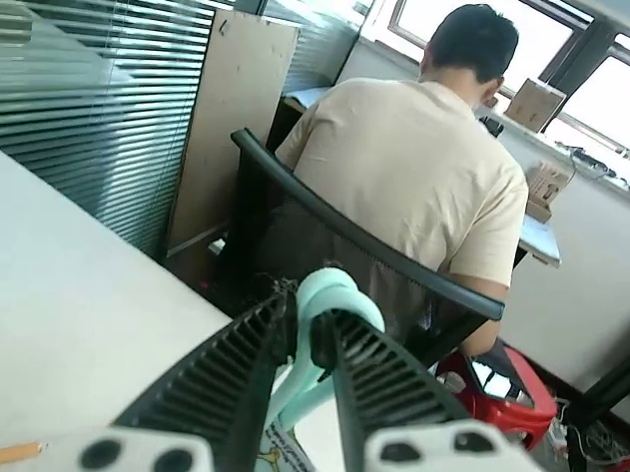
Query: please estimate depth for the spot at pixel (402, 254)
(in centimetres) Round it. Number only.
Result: 61
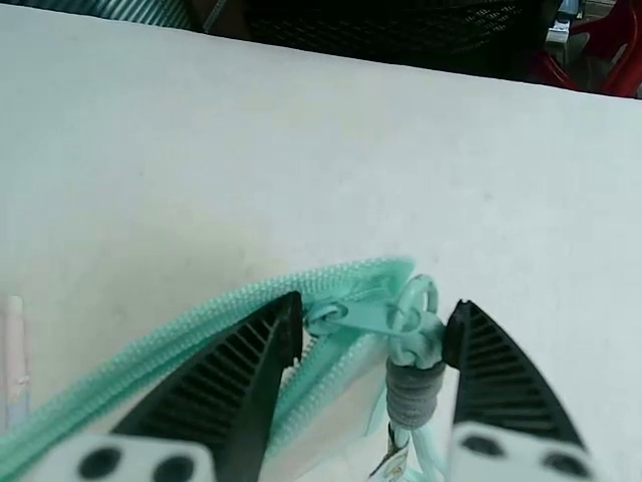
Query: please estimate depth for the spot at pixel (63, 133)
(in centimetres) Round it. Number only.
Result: 34
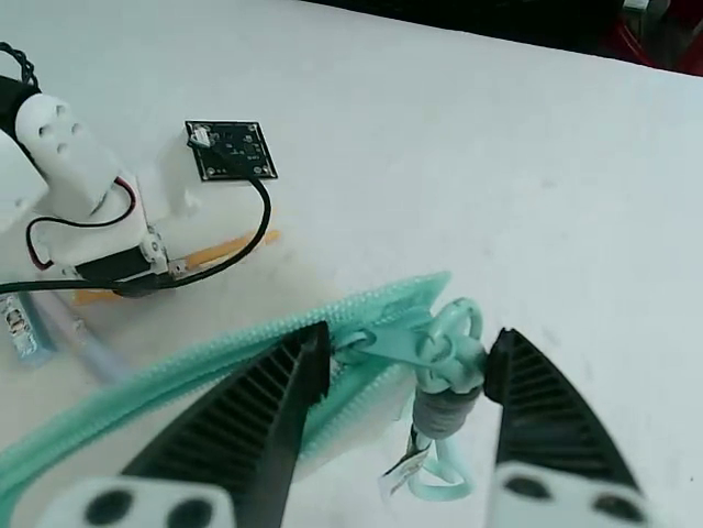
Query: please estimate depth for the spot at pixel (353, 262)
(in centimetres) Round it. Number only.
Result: 38
